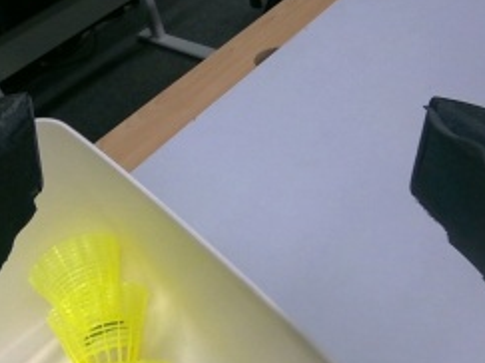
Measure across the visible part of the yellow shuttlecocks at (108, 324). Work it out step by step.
Real size ≈ 5.7 cm
Edges: (53, 328), (142, 322)
Size in pixels = √((142 - 53)² + (328 - 322)²) = 89 px
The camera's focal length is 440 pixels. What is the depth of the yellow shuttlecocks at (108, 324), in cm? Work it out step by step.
Depth = focal length · real size / size in pixels = 440 · 5.7 / 89 = 28.2 cm
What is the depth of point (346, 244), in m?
0.310
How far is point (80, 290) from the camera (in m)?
0.279
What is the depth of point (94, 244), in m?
0.298
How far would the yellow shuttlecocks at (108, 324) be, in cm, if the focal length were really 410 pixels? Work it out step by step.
Depth = focal length · real size / size in pixels = 410 · 5.7 / 89 = 26.3 cm
